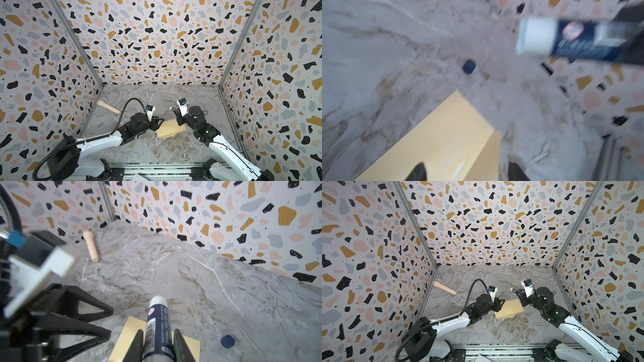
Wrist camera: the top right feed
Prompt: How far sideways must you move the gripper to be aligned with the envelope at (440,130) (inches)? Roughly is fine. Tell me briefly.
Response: Just about 2 in left.

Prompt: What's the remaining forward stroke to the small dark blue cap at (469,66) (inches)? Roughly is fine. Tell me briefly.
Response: Still 11 in.

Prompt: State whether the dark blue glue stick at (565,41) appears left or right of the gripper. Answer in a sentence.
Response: The answer is right.

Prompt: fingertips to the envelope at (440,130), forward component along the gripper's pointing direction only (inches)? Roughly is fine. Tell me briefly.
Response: About 6 in, forward only.

